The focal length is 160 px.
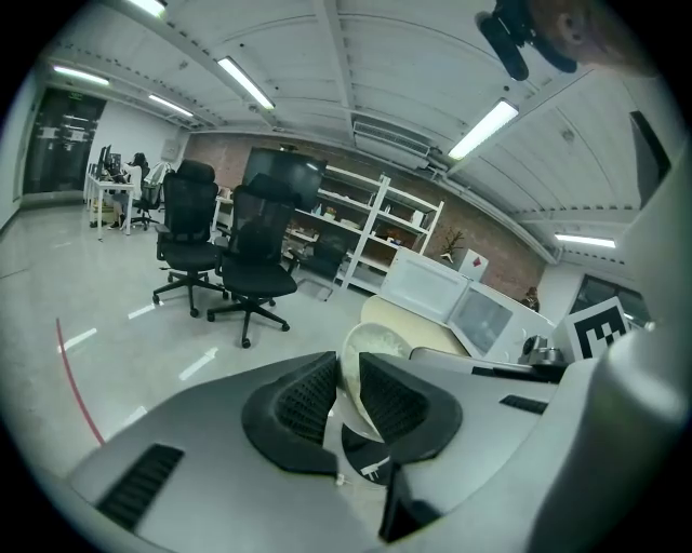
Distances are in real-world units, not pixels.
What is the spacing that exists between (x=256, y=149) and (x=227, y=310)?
2.215m

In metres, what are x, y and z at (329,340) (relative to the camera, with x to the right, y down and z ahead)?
(-0.157, 0.634, 1.439)

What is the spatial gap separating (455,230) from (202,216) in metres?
3.946

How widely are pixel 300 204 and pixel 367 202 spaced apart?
1517mm

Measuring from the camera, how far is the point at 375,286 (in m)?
2.953

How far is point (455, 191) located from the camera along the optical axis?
2.555 metres

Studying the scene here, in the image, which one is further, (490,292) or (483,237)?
(483,237)

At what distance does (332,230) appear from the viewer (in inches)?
88.76

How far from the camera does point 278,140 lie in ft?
9.724

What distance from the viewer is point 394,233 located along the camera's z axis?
267.0 cm

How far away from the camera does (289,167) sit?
184.3cm

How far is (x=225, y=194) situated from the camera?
10.057ft

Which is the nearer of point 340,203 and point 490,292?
point 490,292

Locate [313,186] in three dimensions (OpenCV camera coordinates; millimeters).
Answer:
(-411, -1079, 1863)

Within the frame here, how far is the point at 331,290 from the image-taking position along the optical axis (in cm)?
245.6

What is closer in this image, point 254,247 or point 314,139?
point 254,247

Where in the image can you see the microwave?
(481, 320)

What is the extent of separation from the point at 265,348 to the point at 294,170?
2040 mm
